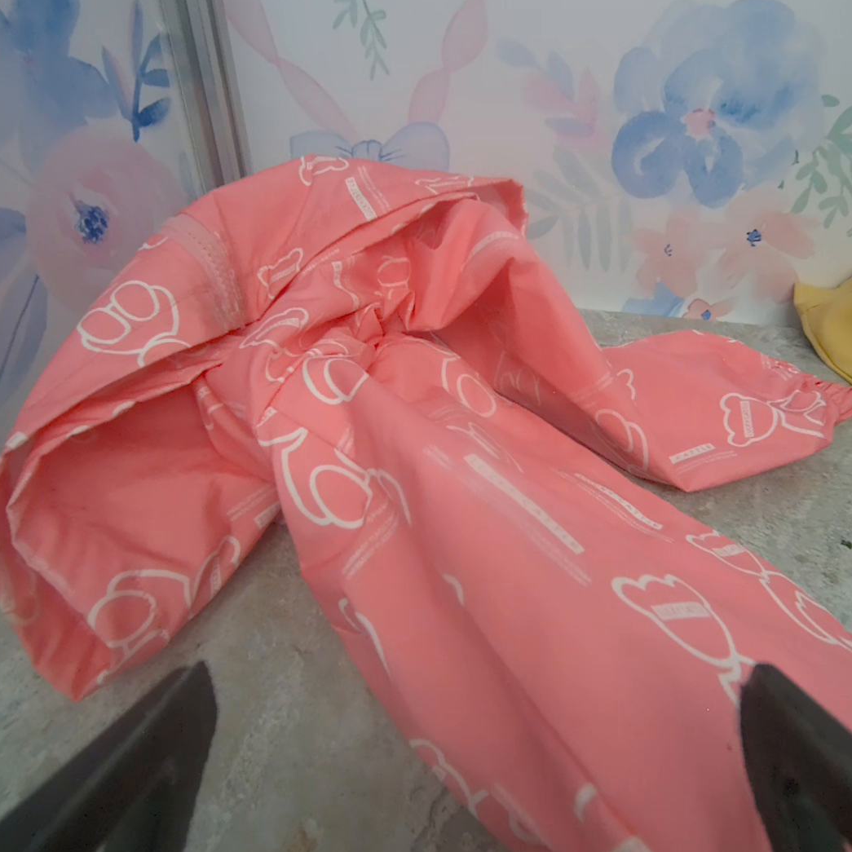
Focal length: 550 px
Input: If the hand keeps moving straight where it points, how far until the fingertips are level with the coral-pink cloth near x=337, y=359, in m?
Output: 0.129 m.
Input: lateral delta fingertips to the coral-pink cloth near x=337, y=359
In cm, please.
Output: 5.0 cm left.
